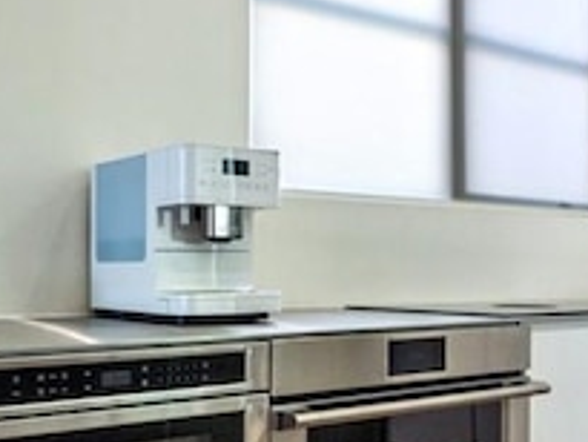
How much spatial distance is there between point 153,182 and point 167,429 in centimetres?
57

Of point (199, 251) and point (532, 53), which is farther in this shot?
point (532, 53)

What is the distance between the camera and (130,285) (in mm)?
1836

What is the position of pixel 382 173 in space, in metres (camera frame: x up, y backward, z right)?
(0.15, -2.83, 0.27)

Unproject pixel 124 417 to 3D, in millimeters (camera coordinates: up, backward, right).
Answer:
(-319, -1337, -276)

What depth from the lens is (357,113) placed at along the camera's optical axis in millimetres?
2761

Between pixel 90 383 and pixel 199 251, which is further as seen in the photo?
pixel 199 251

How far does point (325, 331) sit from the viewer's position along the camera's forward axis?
1.65 meters

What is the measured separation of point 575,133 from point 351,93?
1170 mm

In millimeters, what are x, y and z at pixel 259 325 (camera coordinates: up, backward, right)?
(-216, -1744, -76)

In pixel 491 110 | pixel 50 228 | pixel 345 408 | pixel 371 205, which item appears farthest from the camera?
pixel 491 110

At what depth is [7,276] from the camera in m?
1.88

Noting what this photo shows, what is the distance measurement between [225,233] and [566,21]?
7.26 feet

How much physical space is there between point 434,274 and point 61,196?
1.35 metres

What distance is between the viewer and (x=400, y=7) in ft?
9.56

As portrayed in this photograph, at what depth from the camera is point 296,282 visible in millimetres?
2475

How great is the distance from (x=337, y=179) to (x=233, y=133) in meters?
0.45

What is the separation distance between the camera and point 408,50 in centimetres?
293

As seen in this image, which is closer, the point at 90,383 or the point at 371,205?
the point at 90,383

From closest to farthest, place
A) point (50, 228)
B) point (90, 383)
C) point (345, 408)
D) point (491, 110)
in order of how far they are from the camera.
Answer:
point (90, 383) → point (345, 408) → point (50, 228) → point (491, 110)

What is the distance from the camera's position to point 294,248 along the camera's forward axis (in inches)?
97.4

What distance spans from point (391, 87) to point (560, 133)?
90cm

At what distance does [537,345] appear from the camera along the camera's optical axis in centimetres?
213
